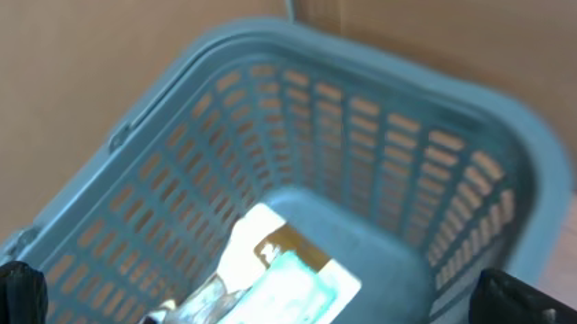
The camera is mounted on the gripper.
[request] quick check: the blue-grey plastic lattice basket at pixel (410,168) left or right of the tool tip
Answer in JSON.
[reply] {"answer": "right"}
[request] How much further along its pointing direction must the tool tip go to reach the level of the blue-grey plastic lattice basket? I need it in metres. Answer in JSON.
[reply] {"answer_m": 0.269}
